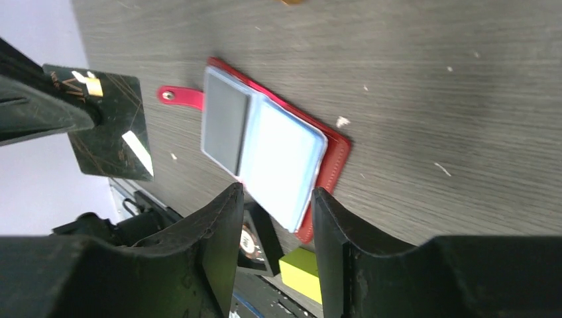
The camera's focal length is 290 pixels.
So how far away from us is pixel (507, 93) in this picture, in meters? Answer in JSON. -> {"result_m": 0.12}
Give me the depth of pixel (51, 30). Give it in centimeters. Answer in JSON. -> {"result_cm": 57}
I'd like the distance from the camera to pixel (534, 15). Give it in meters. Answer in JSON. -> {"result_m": 0.11}
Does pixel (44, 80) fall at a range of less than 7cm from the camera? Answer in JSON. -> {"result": false}
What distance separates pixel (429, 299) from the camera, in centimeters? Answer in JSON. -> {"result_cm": 4}
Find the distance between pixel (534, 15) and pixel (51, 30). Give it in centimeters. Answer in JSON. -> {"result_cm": 75}
